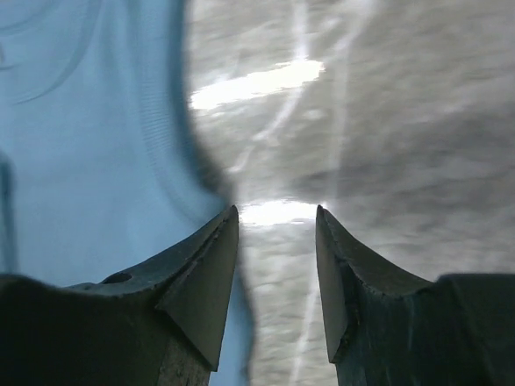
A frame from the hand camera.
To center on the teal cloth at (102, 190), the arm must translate left.
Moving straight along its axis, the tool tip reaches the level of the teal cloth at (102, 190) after 1.8 in.
